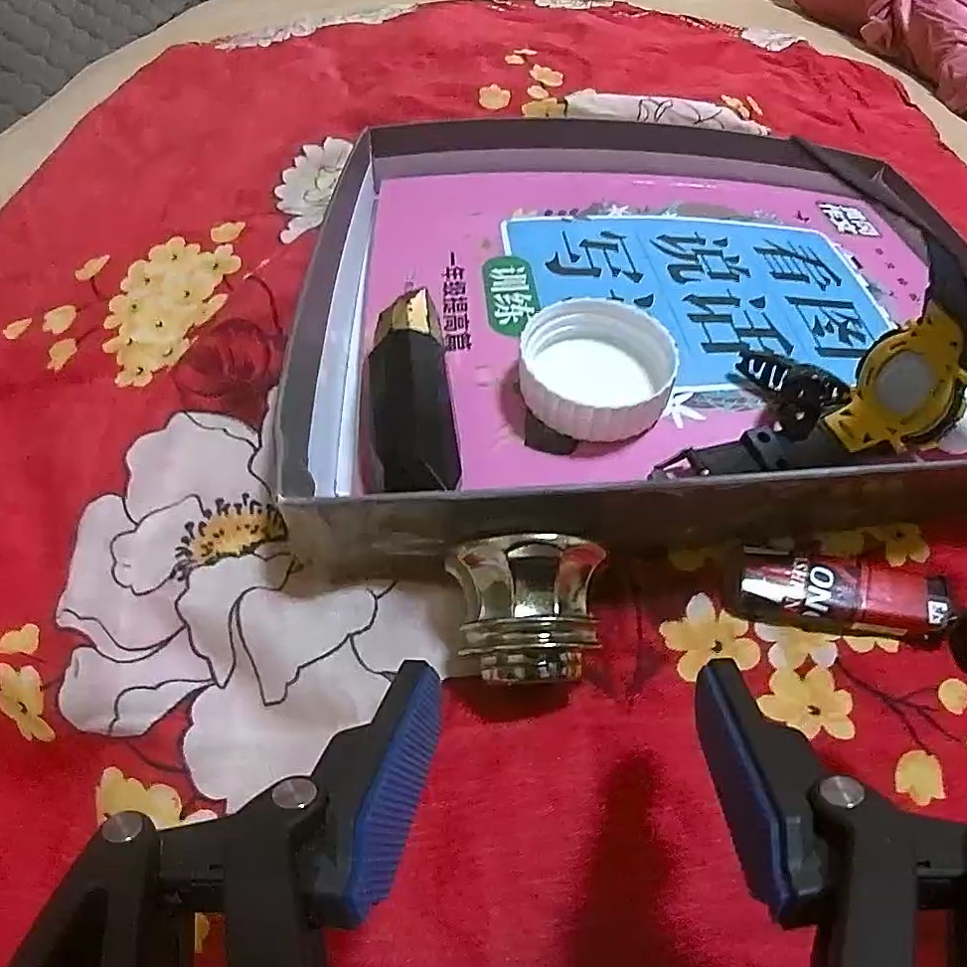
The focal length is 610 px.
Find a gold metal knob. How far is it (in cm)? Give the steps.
Pixel: (527, 612)
Opposite edges: (523, 535), (529, 684)
Apparent size = √((529 - 523)² + (684 - 535)²) = 149 px
Physical size ≈ 3.5 cm
Distance = focal length · physical size / apparent size = 610 · 3.5 / 149 = 14.3 cm
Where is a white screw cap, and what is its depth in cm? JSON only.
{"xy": [599, 374], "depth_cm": 19.1}
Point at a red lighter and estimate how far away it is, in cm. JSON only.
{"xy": [843, 602], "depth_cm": 17.0}
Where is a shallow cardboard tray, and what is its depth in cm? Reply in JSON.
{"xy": [320, 379], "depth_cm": 17.7}
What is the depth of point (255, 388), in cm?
18.5
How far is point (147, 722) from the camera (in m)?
0.118
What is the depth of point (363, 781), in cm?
8.0
